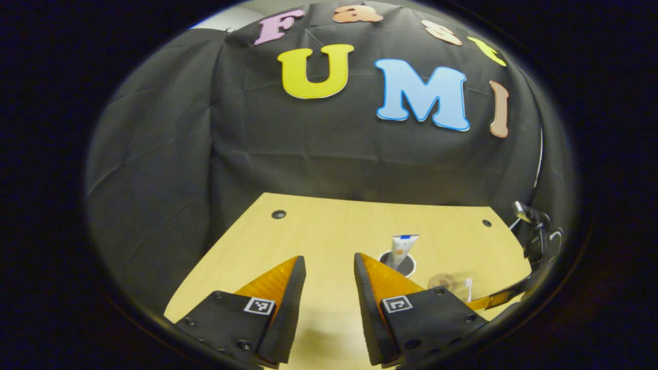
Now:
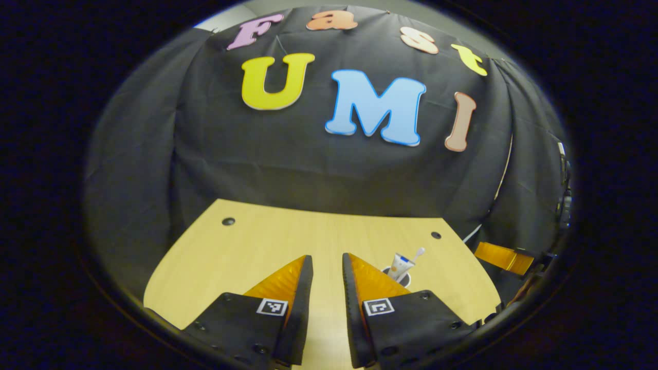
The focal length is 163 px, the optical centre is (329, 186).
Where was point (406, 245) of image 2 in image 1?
[461, 233]
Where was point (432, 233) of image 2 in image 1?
[483, 221]
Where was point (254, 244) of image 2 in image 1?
[307, 237]
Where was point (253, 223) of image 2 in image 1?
[305, 216]
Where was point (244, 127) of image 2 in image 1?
[291, 116]
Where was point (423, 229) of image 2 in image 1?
[475, 217]
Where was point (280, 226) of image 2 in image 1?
[335, 217]
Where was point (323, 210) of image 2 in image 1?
[378, 201]
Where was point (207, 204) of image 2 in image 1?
[253, 198]
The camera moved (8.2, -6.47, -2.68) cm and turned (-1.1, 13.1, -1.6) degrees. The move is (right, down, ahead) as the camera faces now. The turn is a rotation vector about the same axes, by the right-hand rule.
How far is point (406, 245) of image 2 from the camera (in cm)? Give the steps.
In image 1: (461, 233)
Lens distortion: too large to triangulate
Depth by eye ≈ 59.5 cm
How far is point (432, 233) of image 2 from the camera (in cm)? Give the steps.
In image 1: (483, 221)
Lens distortion: too large to triangulate
Depth by eye ≈ 67.0 cm
